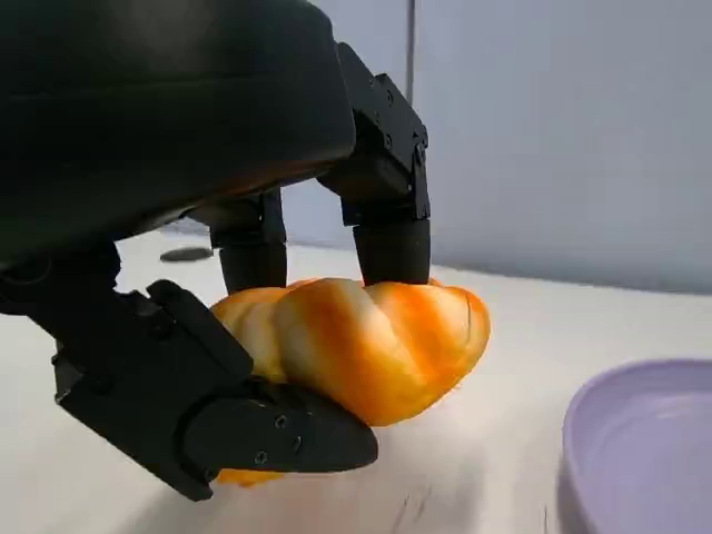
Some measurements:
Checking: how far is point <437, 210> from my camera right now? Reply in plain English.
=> Roughly 43.6 cm.
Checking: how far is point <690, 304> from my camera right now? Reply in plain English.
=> Roughly 34.4 cm.
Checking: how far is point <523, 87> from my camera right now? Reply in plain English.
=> Roughly 36.8 cm.
